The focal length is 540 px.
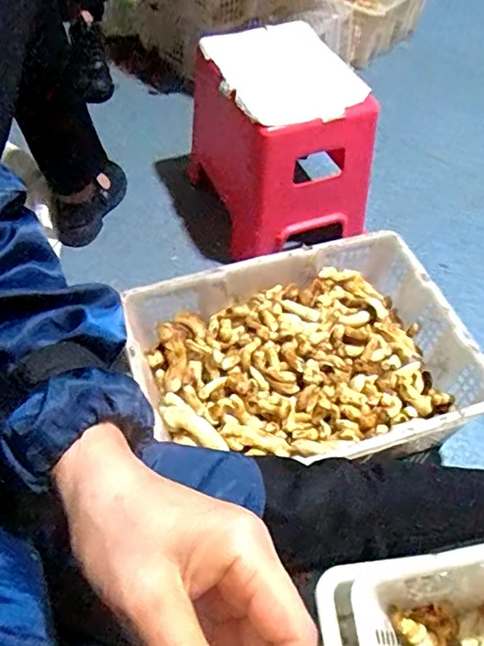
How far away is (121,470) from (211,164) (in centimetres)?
95.4

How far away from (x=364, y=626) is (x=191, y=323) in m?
0.534

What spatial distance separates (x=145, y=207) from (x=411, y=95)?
75.1 centimetres

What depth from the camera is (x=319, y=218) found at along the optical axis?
1.012 m

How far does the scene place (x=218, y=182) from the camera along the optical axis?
1102mm

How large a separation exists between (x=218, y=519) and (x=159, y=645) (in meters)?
0.051

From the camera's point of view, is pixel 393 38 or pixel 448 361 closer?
pixel 448 361

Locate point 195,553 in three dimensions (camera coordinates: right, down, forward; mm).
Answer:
(-18, 91, 209)

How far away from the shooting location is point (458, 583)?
469 millimetres

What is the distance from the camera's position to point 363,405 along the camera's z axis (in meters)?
0.819

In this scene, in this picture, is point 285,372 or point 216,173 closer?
point 285,372

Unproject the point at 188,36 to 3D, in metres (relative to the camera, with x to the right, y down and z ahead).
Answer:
(-0.120, -0.644, 1.262)

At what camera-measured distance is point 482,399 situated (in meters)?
0.736

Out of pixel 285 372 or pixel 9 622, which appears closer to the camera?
pixel 9 622

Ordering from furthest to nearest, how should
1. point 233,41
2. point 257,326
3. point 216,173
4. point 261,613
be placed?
point 216,173, point 233,41, point 257,326, point 261,613

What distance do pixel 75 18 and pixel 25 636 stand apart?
140.0cm

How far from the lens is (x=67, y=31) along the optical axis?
1.308 metres

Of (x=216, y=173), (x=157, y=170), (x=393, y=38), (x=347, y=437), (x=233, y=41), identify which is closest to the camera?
(x=347, y=437)

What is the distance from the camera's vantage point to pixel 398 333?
88.4 centimetres

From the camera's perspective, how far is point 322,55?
0.962 meters

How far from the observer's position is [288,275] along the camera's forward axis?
88.9cm

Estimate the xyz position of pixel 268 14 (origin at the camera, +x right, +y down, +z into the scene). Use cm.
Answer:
(5.8, -68.2, 124.8)

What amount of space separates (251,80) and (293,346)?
45.5 centimetres
